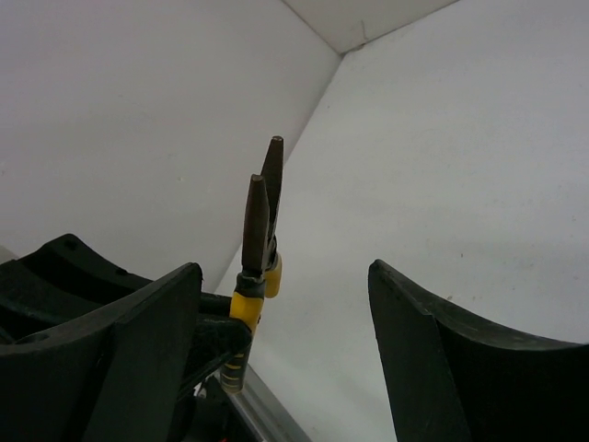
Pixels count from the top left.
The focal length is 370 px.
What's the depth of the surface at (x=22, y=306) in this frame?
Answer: 152 mm.
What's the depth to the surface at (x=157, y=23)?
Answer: 695 mm.
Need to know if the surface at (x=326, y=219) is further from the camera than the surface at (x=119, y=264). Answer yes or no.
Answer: No.
